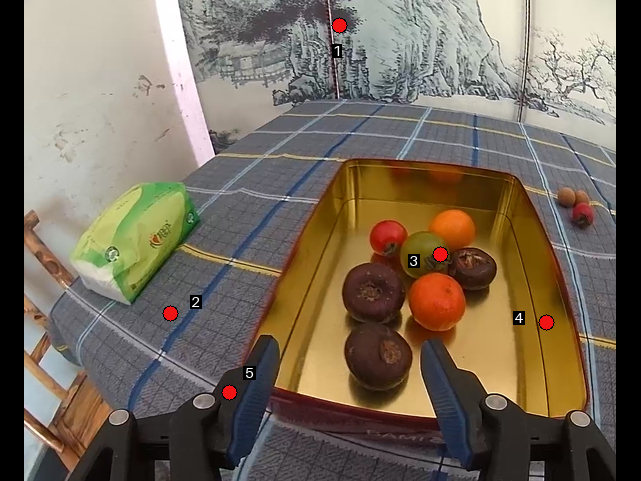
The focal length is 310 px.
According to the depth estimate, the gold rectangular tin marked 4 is 6 inches from the camera.
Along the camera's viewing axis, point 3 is 8 inches out.
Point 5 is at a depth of 3 inches.
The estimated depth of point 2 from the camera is 9 inches.
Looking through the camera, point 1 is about 25 inches away.
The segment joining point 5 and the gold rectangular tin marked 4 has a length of 8 inches.
